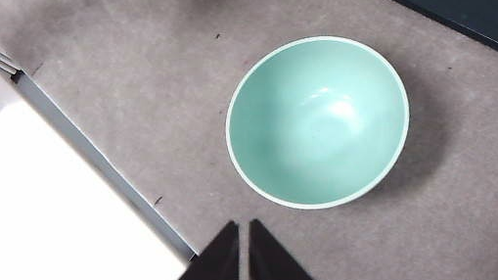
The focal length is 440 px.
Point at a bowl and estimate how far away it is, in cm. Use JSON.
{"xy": [317, 120], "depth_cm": 34.2}
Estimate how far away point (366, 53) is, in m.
0.30
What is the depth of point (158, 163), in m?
0.38
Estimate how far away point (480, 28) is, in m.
0.32
